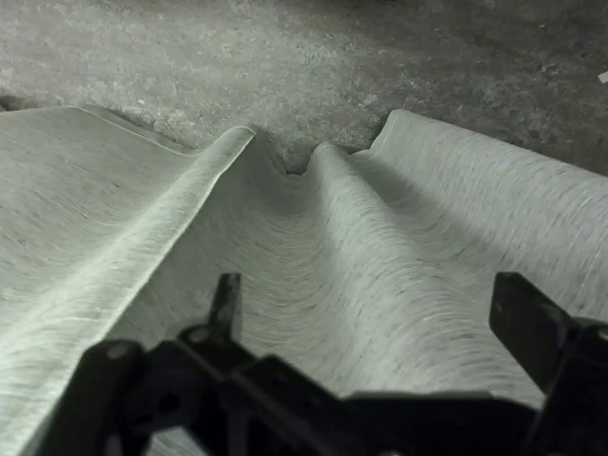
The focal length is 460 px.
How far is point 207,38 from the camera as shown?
3.900 feet

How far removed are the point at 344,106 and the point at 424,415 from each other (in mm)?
1210

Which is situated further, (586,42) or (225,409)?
(586,42)

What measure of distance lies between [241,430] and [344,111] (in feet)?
3.968

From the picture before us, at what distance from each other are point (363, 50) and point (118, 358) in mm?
1219

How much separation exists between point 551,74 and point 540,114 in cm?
10.1

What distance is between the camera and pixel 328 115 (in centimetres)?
125.0

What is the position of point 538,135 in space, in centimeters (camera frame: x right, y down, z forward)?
(61.3, -24.4, 126.6)

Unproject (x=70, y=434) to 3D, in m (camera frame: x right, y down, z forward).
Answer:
(-0.042, 0.037, 0.081)

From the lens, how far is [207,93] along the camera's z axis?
48.30 inches

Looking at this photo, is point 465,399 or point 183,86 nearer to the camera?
point 465,399

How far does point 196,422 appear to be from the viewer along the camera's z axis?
0.115 metres

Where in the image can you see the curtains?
(374, 240)

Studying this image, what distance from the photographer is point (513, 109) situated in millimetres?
1249

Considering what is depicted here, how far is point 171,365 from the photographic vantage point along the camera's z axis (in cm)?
11.0

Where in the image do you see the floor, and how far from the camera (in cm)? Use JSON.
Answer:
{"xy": [248, 63], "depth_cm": 120.7}

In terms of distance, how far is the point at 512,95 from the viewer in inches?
48.77

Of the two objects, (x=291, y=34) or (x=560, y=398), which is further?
(x=291, y=34)

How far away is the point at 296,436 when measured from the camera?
0.079 m
